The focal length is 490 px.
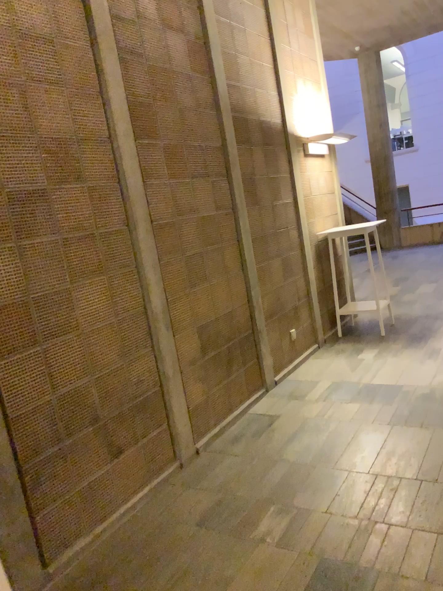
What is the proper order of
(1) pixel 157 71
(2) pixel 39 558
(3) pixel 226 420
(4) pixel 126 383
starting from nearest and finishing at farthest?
(2) pixel 39 558
(4) pixel 126 383
(1) pixel 157 71
(3) pixel 226 420

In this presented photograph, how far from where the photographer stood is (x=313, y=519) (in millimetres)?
2385

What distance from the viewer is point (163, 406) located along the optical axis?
309 cm

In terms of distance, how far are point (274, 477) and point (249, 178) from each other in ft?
8.08

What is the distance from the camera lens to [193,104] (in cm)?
360

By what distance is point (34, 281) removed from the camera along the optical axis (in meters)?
2.36

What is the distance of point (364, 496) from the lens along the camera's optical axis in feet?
8.19

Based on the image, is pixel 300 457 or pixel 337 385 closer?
pixel 300 457

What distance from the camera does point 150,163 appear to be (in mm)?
3148

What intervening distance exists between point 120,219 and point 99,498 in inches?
60.8

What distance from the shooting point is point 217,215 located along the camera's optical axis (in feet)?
12.3

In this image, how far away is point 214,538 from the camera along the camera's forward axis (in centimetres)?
239

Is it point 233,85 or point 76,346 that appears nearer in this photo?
point 76,346

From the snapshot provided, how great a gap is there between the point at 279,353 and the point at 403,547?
7.96 ft

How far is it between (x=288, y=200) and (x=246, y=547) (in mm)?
3373

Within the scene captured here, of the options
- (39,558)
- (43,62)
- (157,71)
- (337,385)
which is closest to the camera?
(39,558)

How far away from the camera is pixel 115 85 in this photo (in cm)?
287

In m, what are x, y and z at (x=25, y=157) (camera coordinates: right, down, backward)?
(-0.93, -0.63, -2.36)

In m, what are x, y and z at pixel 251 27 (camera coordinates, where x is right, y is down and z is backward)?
(0.28, -2.37, -4.46)

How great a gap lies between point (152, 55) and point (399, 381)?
2.98 metres

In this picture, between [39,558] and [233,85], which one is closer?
[39,558]

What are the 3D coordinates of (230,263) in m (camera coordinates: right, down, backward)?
(0.08, -0.20, -3.87)

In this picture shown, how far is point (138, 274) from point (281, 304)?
1.92m
